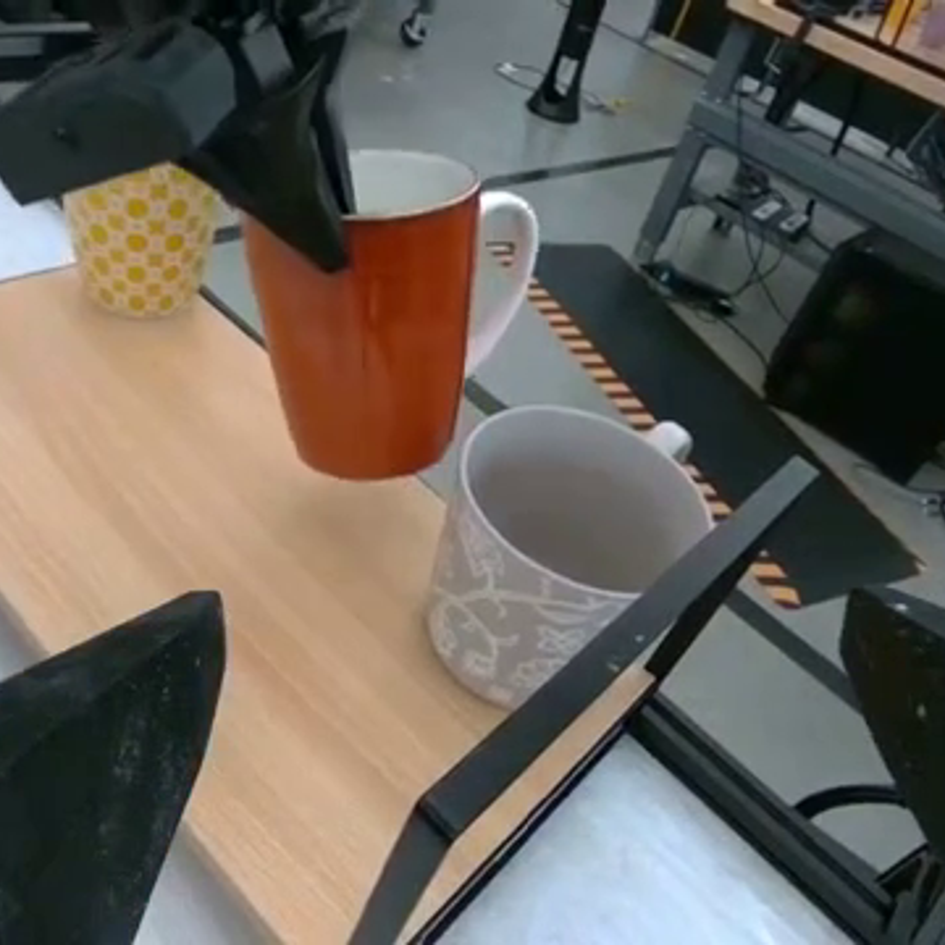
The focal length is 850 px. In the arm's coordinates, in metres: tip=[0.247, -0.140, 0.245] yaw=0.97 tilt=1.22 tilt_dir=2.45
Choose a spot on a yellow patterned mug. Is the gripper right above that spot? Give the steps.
Yellow patterned mug: at (143, 219)
Going straight down, the gripper lands: below the image
Gap right in the image ≈ -0.139 m
Gap up in the image ≈ 0.337 m
Image right, in the arm's axes = (cos(yaw), sin(yaw)) = (cos(0.97), sin(0.97)) = (0.565, 0.825)
Image up, in the arm's axes = (-sin(yaw), cos(yaw)) = (-0.825, 0.565)
Move = gap right * image right + gap up * image up = -0.139 * (0.565, 0.825) + 0.337 * (-0.825, 0.565) = (-0.357, 0.076) m
Goal = tip + move = (0.247, -0.140) + (-0.357, 0.076) = (-0.110, -0.064) m
Length of the move = sqrt((-0.357)^2 + 0.076^2) = 0.365 m
Lined up (within 0.02 m)? 0.365 >= 0.02, so no
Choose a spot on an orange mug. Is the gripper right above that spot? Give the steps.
Orange mug: at (381, 329)
Going straight down, the gripper lands: below the image
Gap right in the image ≈ -0.017 m
Gap up in the image ≈ 0.189 m
Image right, in the arm's axes = (cos(yaw), sin(yaw)) = (cos(0.97), sin(0.97)) = (0.565, 0.825)
Image up, in the arm's axes = (-sin(yaw), cos(yaw)) = (-0.825, 0.565)
Move = gap right * image right + gap up * image up = -0.017 * (0.565, 0.825) + 0.189 * (-0.825, 0.565) = (-0.166, 0.093) m
Goal = tip + move = (0.247, -0.140) + (-0.166, 0.093) = (0.081, -0.047) m
Length of the move = sqrt((-0.166)^2 + 0.093^2) = 0.190 m
Lined up (within 0.02 m)? 0.190 >= 0.02, so no
